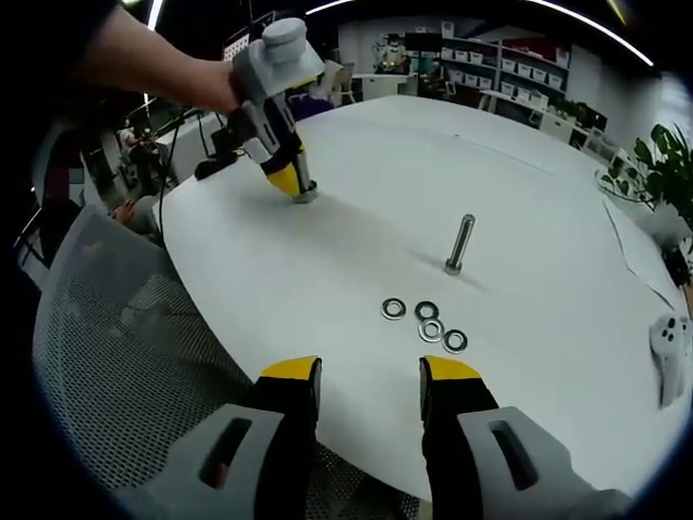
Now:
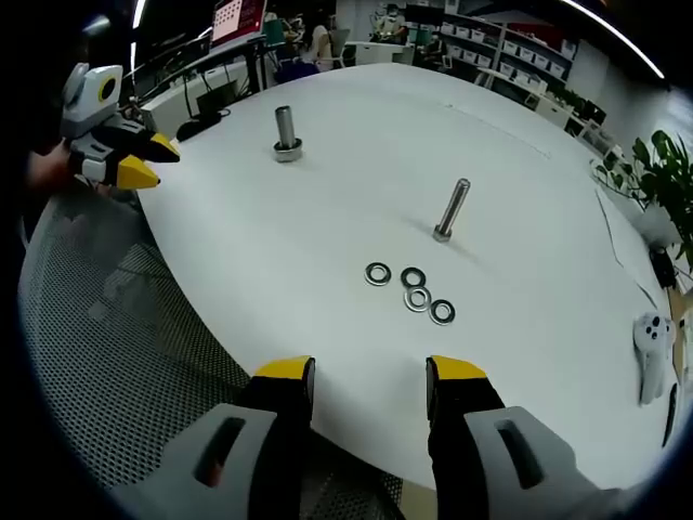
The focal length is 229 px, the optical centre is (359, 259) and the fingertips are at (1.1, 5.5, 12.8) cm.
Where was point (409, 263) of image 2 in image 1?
[423, 297]
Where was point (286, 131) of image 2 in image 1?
[301, 174]
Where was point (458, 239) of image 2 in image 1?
[468, 272]
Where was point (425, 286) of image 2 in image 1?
[438, 318]
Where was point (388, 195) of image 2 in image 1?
[399, 233]
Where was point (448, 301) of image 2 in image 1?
[460, 331]
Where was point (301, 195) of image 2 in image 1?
[317, 236]
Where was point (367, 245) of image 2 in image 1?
[380, 282]
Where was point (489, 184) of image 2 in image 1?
[497, 212]
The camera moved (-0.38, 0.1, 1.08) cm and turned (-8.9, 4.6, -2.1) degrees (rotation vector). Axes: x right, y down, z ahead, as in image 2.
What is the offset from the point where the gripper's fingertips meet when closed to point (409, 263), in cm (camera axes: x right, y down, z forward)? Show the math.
Same point in image 1: (423, 297)
Lens distortion: small
With the camera's turn undone = (423, 297) rotated by (8.9, -4.6, 2.1) degrees = (402, 263)
Disparity in x = 402 - 409 = -7 px, too small to triangulate
Estimated depth ~ 18.0 cm
Right of the camera = (x - centre x) * depth / focal length = (409 - 359) * 18.0 / 229 = 3.9 cm
Down from the camera = (y - centre y) * depth / focal length = (263 - 259) * 18.0 / 229 = 0.3 cm
Offset = (right, down, depth) - fingertips = (3.9, 0.3, 18.0) - (1.1, 5.5, 12.8) = (2.8, -5.2, 5.2) cm
Between the fingers? no
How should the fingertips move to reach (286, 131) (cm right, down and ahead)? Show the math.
Same point in image 1: (301, 174)
Lens distortion: too large to triangulate
Estimated depth ~ 22.8 cm
Right of the camera ~ -8.6 cm
Down from the camera ~ -14.9 cm
Offset = (right, down, depth) - fingertips = (-8.6, -14.9, 22.8) - (1.1, 5.5, 12.8) = (-9.7, -20.4, 10.0) cm
Between the fingers? no
